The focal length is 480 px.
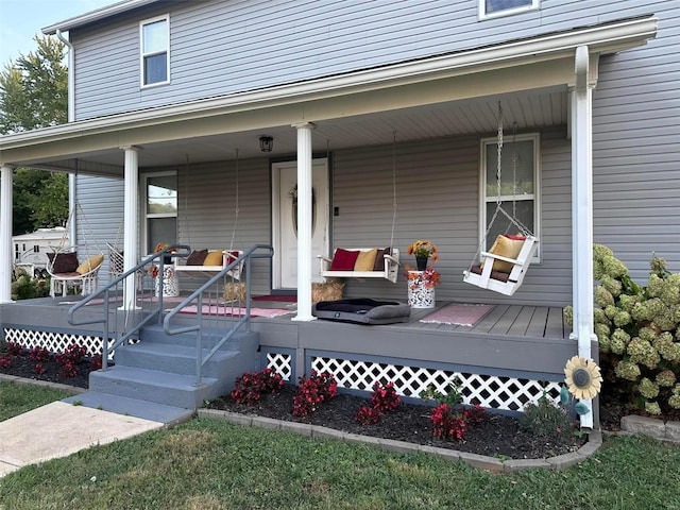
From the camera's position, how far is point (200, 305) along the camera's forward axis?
4207mm

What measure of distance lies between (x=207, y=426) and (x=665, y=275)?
378cm

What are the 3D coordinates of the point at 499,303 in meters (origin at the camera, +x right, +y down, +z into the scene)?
(1.94, 0.59, 5.88)

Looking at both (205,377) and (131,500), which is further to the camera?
(205,377)

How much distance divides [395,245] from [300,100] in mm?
2601

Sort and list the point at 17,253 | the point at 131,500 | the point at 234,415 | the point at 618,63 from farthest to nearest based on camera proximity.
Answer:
the point at 17,253
the point at 618,63
the point at 234,415
the point at 131,500

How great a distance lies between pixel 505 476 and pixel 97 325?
190 inches

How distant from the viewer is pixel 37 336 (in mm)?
6391

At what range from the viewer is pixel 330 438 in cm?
352

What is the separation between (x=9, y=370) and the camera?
5.63 metres

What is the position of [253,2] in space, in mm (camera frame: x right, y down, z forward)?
(-1351, -3936, 7547)

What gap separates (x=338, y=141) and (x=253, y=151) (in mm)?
1341

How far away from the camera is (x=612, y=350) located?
11.9 feet

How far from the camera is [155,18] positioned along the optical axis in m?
8.38

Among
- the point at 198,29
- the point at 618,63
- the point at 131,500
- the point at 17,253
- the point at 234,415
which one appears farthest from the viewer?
the point at 17,253

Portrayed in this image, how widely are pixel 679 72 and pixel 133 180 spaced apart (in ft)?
20.3

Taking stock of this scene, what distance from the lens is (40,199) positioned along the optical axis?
71.8 ft

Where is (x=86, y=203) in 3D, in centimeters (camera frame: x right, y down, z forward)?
(-475, -97, 906)

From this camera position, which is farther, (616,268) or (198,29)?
(198,29)

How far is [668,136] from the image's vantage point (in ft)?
16.9

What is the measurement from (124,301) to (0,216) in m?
2.69

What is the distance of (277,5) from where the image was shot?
737cm

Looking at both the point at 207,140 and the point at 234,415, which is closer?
the point at 234,415
